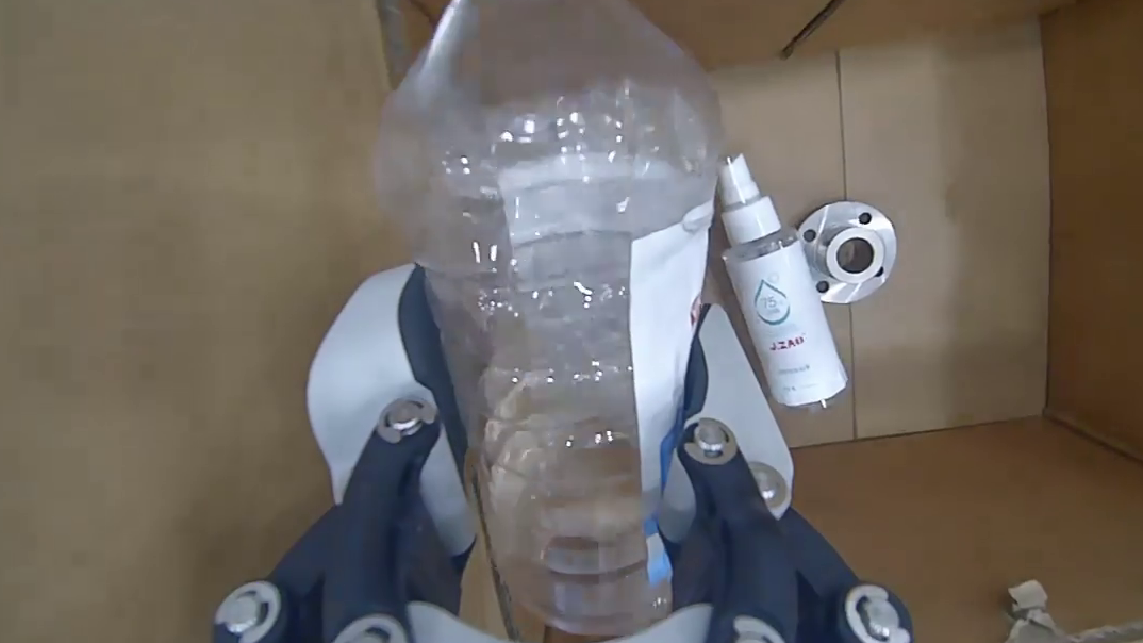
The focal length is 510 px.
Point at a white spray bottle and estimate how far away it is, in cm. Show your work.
Pixel: (764, 259)
Edges: (737, 296), (809, 270)
Apparent span = √((809 - 737)² + (296 - 270)²) = 77 px
Physical span ≈ 3.6 cm
Distance from the camera = focal length · physical span / apparent span = 510 · 3.6 / 77 = 23.8 cm
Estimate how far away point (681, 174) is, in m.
0.086
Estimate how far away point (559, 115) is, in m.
0.079
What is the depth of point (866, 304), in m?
0.288
